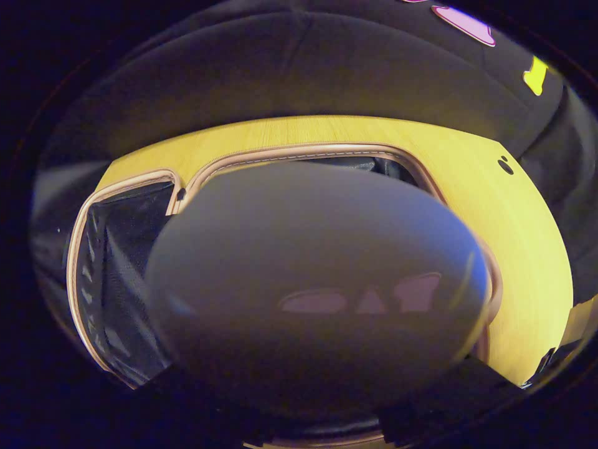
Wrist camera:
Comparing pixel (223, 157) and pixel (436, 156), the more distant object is pixel (436, 156).
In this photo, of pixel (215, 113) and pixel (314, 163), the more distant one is pixel (215, 113).
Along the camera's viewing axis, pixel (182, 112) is 246mm out.
